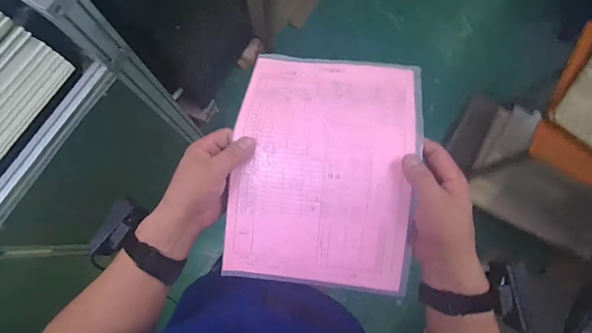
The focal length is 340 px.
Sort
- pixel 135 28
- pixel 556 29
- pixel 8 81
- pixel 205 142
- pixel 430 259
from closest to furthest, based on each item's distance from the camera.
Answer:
pixel 430 259 < pixel 205 142 < pixel 8 81 < pixel 135 28 < pixel 556 29

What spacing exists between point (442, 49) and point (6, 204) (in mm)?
1841

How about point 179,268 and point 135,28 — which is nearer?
point 179,268

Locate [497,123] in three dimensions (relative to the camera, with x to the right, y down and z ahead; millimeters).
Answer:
(817, -174, 1378)

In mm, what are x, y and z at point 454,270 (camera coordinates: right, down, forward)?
(167, 109, 356)

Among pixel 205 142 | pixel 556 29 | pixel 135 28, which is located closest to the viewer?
pixel 205 142

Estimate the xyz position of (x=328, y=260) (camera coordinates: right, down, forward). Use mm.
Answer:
(39, 112, 403)

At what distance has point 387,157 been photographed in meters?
0.379

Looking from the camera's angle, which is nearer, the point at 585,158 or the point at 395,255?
the point at 395,255

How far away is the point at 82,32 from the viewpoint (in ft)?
1.855

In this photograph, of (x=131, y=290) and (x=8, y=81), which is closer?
(x=131, y=290)

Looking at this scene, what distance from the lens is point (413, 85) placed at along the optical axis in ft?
1.426

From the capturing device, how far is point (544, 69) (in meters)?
1.547

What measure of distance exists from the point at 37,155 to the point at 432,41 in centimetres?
177.7

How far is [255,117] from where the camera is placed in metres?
0.417

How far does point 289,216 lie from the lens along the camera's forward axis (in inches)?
16.05

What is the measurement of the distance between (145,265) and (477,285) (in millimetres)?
361

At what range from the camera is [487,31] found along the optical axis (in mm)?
1776

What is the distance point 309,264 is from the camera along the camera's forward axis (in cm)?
40.7

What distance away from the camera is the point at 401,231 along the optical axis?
0.384 metres

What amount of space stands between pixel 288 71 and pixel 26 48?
0.436 meters

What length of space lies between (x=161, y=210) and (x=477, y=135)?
135.5 centimetres

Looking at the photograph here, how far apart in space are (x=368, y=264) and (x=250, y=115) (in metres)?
0.227
